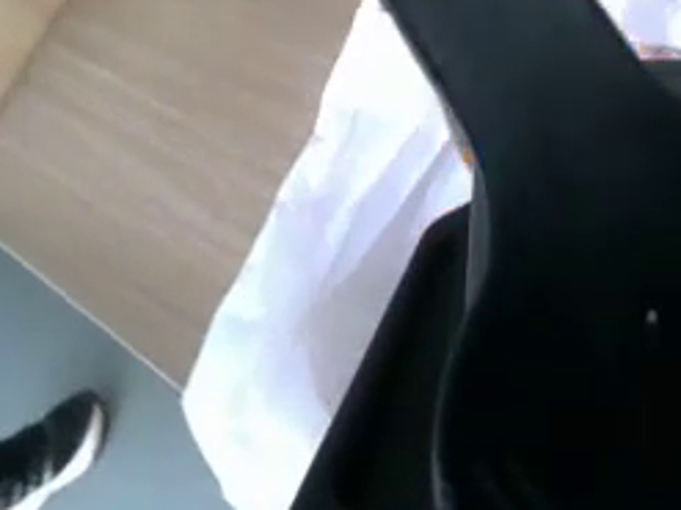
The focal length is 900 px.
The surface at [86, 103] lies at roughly 64.5 cm from the camera.
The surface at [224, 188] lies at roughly 53.4 cm from the camera.
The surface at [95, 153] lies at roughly 61.7 cm from the camera.
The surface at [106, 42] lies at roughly 66.0 cm from the camera.
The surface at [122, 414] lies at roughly 163.5 cm from the camera.
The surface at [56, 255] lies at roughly 59.7 cm from the camera.
